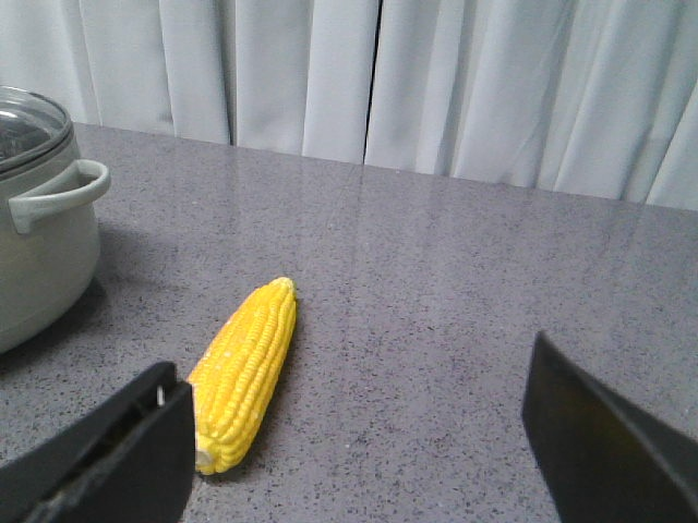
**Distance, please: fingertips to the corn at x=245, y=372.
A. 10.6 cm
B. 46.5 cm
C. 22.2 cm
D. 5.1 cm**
C. 22.2 cm

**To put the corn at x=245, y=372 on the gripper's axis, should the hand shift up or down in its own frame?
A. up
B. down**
B. down

